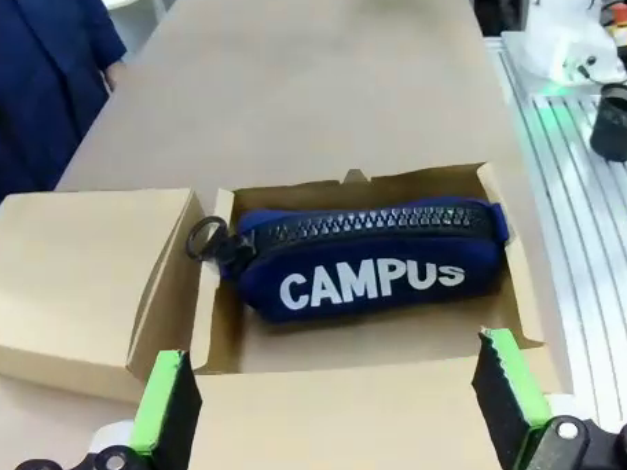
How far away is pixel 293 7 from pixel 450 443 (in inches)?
31.32

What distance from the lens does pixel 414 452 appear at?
0.888ft

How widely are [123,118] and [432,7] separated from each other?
546mm

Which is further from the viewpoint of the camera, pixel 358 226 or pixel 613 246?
pixel 613 246

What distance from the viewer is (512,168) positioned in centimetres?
52.3

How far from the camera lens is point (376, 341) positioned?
41.5 cm

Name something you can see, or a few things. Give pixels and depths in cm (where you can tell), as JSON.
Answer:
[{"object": "open box", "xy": [351, 356]}, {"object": "navy pencil case", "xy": [371, 263], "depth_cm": 37.6}]

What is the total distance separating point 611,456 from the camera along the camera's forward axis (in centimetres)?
8.3

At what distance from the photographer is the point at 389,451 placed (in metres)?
0.27

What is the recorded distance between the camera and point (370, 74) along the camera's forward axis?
2.199ft

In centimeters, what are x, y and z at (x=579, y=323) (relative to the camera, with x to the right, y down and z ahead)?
(32.4, 10.9, 54.3)

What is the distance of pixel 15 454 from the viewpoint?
37.7cm

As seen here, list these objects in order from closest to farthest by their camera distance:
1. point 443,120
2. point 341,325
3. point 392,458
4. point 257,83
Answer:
1. point 392,458
2. point 341,325
3. point 443,120
4. point 257,83

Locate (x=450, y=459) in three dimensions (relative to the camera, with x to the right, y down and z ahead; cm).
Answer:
(8.0, 13.1, 26.3)

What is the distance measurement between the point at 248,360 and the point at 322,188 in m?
0.16

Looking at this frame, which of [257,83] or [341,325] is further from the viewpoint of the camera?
[257,83]

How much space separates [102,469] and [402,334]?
0.35 metres

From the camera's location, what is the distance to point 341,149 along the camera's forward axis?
22.75 inches
